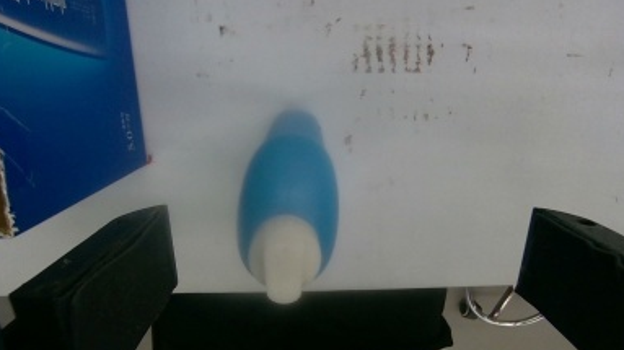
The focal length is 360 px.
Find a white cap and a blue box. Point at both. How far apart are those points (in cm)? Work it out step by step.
White cap: at (284, 249), depth ≈ 15.5 cm
Blue box: at (54, 142), depth ≈ 20.5 cm
Difference across the image ≈ 14.8 cm
Depth difference = 20.5 − 15.5 = 5.0 cm
Total distance = √(difference across the image² + depth difference²) = √(14.8² + 5.0²) = 15.6 cm
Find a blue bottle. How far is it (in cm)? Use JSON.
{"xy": [289, 196], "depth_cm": 17.2}
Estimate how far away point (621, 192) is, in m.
0.358
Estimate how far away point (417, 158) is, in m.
0.341
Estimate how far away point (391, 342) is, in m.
0.479
